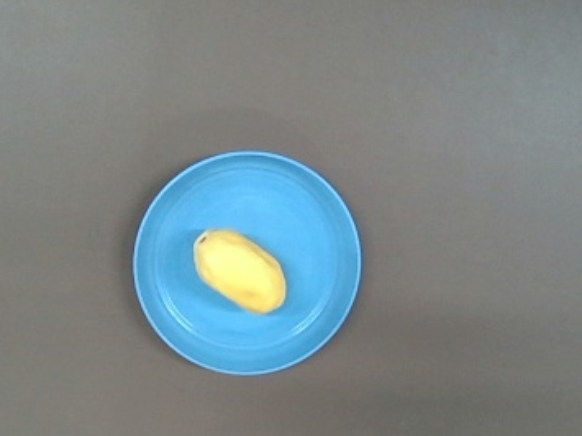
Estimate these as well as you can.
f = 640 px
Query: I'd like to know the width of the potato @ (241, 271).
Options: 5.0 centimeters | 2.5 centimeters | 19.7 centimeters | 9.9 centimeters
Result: 5.0 centimeters
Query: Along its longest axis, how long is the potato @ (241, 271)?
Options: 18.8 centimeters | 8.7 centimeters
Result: 8.7 centimeters
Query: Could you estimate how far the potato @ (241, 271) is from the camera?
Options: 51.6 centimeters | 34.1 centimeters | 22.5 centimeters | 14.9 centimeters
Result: 51.6 centimeters
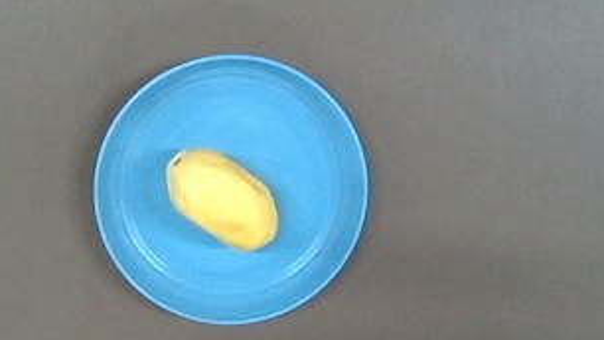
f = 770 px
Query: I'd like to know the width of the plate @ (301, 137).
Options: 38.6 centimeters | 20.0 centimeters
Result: 20.0 centimeters
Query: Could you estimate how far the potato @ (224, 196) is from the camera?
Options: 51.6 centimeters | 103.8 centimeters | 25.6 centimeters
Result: 51.6 centimeters
